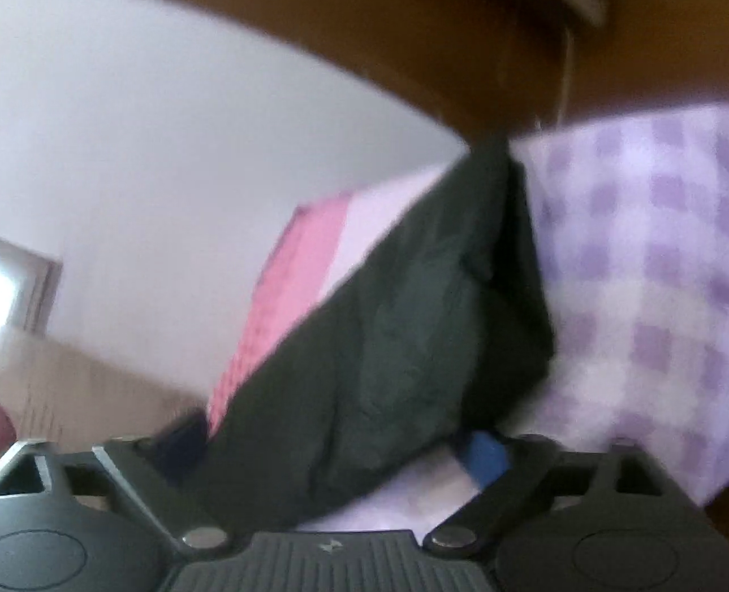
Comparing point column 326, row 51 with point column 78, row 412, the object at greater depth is point column 326, row 51.
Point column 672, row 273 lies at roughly 11.9 cm from the camera.
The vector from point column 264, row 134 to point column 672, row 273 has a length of 62.1 cm.
